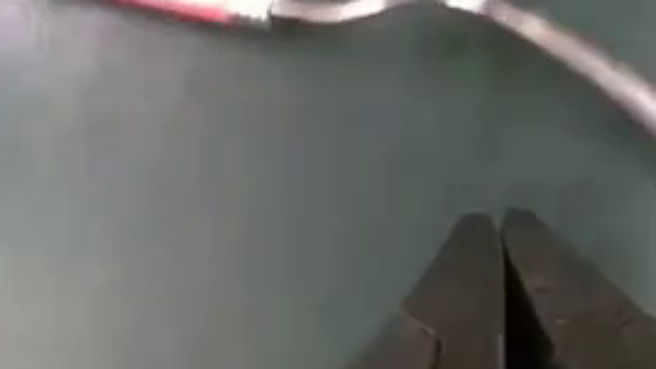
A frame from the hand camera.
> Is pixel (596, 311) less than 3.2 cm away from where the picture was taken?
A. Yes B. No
B. No
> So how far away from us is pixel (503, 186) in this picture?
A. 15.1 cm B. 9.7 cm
A. 15.1 cm
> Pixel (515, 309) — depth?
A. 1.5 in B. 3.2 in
B. 3.2 in
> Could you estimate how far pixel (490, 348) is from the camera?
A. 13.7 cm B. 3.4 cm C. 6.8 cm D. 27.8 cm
C. 6.8 cm
